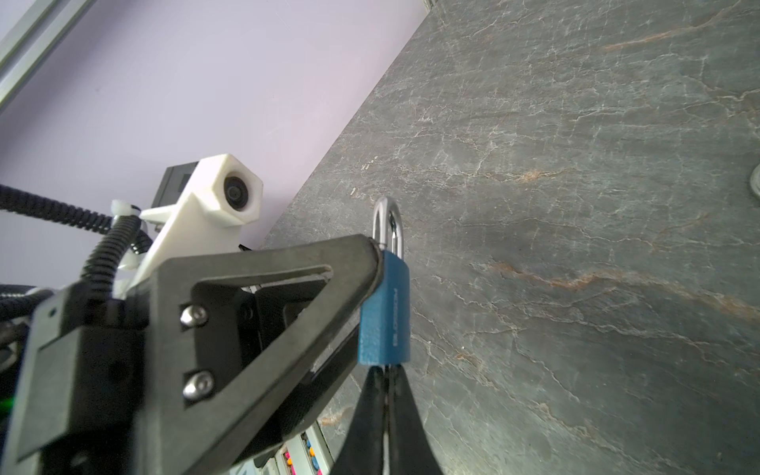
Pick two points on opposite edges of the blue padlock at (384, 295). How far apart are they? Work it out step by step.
Physical size ≈ 6.2 cm
Edge pixels: (383, 365), (387, 197)
Size in the image = √((387 − 383)² + (365 − 197)²) = 168 px
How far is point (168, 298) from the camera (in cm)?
9.1
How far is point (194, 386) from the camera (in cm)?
7.8
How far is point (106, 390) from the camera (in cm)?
7.7
